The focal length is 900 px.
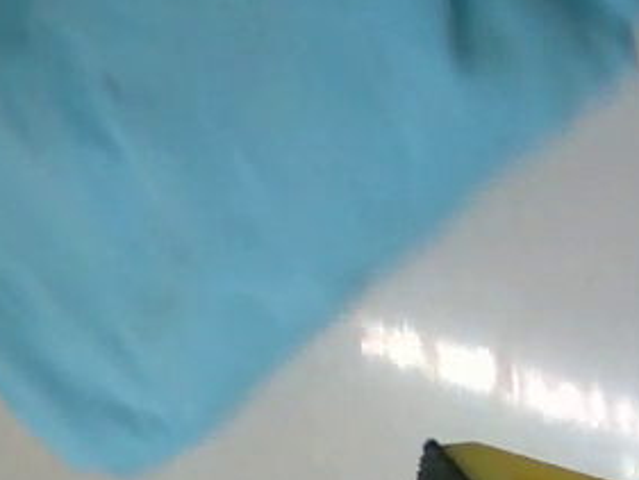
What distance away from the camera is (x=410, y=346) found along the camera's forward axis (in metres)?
0.22

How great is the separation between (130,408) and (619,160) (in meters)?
0.15

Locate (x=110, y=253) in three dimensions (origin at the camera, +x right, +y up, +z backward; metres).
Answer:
(-0.053, -0.004, -0.225)

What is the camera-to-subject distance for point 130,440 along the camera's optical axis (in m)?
0.27

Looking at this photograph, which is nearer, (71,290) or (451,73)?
(451,73)

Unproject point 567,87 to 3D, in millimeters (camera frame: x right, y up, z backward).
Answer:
(42, 26, -161)

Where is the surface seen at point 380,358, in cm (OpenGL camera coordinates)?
(1.4, -2.9, -22.9)

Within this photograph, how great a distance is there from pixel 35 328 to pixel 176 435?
54mm

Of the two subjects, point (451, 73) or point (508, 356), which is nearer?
point (451, 73)

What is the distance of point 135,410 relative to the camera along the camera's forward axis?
26.3cm

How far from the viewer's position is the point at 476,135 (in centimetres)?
16.8

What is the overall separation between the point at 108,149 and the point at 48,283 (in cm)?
6.3

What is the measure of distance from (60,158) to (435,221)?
0.300ft

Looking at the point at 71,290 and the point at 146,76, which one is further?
the point at 71,290

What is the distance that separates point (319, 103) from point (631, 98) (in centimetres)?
5.8

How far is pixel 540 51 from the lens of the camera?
0.16 meters

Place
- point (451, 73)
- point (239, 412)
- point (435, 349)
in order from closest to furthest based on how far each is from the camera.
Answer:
point (451, 73) < point (435, 349) < point (239, 412)

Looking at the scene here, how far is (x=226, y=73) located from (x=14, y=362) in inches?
5.55

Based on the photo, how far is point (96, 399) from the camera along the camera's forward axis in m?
0.27

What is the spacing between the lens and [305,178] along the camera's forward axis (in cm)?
18.6

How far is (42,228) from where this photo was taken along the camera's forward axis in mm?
234

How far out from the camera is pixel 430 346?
0.22 meters

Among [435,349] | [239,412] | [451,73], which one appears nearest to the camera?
[451,73]
